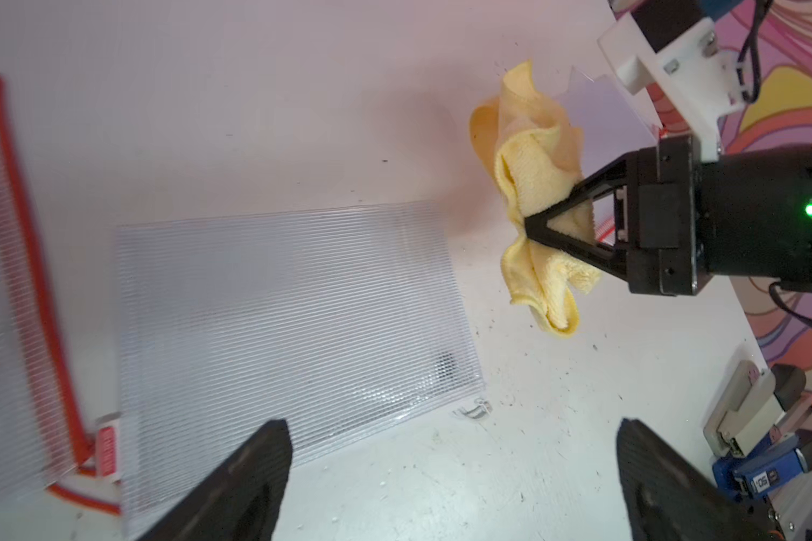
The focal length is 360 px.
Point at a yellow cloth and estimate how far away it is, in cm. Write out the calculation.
Pixel: (534, 165)
Edge pixels: (511, 69), (572, 334)
Apparent size = √((572 − 511)² + (334 − 69)²) = 272 px
Real size ≈ 16.8 cm
Distance from the camera = focal length × real size / apparent size = 360 × 16.8 / 272 = 22.2 cm
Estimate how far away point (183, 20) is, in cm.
30.3
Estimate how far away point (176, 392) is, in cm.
22.8
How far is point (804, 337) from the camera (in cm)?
53.8
